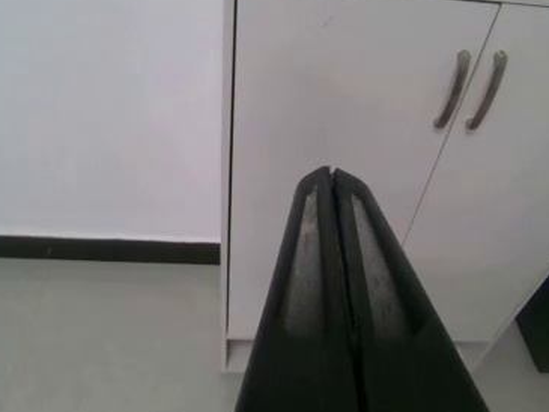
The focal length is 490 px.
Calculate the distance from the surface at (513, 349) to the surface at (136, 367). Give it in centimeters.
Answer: about 79.5 cm
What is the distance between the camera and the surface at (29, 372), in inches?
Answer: about 37.0 in
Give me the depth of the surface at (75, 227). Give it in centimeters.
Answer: about 105.2 cm
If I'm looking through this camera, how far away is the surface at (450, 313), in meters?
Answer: about 0.828 m
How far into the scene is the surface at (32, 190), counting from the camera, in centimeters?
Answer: about 97.2 cm
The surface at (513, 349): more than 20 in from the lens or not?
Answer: yep
